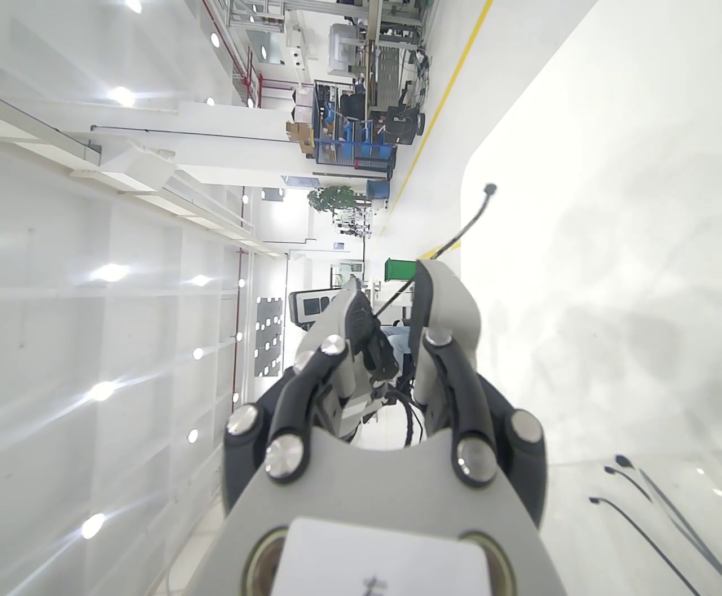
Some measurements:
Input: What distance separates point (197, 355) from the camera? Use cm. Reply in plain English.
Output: Point (197, 355) is at a depth of 513.9 centimeters.
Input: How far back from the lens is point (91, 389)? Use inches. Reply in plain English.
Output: The camera sees point (91, 389) at a depth of 133.0 inches.
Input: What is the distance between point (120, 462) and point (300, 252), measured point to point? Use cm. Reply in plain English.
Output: The distance from point (120, 462) to point (300, 252) is 491.9 centimeters.
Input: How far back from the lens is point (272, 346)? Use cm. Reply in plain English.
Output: Measured from the camera, point (272, 346) is 689.8 centimeters away.
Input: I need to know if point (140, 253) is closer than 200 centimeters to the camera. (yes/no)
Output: no
